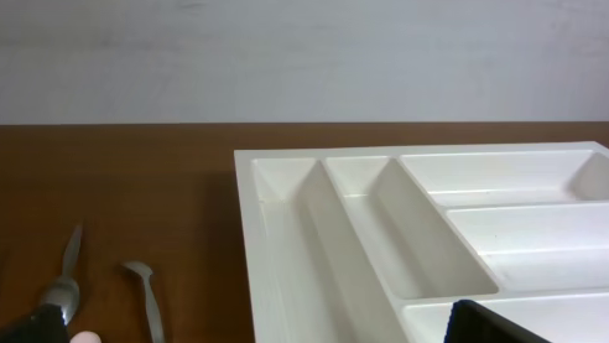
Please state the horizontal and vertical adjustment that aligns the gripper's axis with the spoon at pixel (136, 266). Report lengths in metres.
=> 0.106 metres left and 0.146 metres down
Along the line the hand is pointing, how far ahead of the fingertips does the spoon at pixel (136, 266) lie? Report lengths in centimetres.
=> Around 20.8 centimetres
